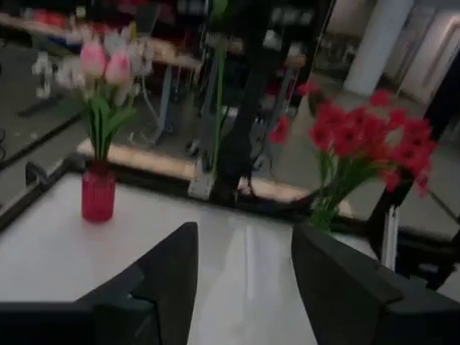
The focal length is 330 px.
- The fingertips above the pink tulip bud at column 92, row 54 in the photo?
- no
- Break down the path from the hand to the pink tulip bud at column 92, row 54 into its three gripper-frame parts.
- 18.0 cm to the left; 7.0 cm up; 36.8 cm forward
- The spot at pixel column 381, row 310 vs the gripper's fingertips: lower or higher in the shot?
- lower
